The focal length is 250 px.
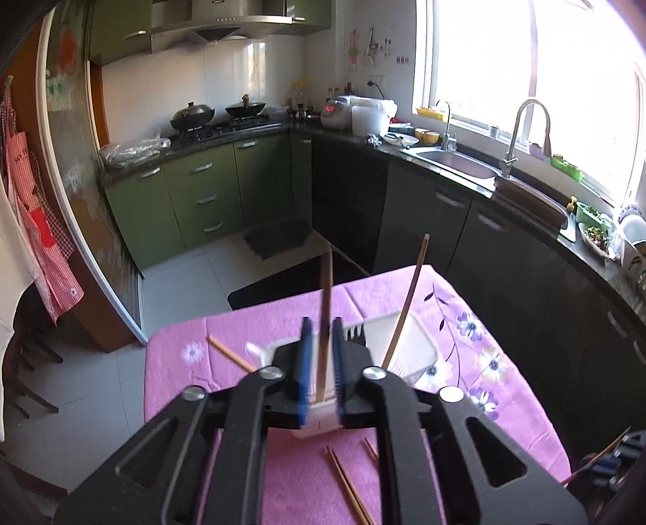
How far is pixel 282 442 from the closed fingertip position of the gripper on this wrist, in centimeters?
23.2

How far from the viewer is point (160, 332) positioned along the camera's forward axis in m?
0.37

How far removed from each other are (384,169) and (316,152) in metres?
0.54

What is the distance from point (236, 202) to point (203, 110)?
0.70 metres

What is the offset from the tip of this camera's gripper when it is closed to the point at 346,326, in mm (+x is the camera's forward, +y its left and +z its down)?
(87, -23, 21)

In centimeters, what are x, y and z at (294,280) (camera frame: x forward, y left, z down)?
(150.3, 16.1, 9.5)

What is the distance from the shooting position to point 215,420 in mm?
65

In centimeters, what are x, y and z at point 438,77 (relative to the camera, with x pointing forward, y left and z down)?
(110.3, -74.2, -117.9)

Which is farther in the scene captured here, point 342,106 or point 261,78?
point 261,78

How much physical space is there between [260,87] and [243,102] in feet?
1.79

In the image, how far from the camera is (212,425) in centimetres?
6.4

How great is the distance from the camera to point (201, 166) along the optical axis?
52.29 inches

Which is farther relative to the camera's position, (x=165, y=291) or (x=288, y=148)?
(x=288, y=148)

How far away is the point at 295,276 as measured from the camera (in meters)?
1.52

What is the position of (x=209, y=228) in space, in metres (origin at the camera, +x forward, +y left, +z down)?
(1.611, 0.778, -0.255)

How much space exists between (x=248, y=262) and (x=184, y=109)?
1149mm

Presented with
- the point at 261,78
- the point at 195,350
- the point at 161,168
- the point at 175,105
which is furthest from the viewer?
the point at 261,78

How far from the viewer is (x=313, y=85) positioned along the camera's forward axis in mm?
1721

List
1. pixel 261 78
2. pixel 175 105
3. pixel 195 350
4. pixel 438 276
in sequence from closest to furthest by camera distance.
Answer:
pixel 195 350
pixel 438 276
pixel 175 105
pixel 261 78

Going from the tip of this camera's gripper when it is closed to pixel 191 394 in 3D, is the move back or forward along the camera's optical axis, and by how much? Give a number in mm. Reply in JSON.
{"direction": "back", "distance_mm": 63}

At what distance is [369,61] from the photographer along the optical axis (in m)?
1.29

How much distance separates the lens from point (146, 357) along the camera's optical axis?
1.084ft

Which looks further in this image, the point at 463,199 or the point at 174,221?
the point at 174,221

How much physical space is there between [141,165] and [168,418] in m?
1.57

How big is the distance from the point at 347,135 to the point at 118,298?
4.790 ft

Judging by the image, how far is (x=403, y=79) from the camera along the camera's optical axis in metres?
1.19

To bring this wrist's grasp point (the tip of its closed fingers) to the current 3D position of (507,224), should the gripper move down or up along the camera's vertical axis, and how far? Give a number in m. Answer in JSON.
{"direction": "up", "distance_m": 0.163}
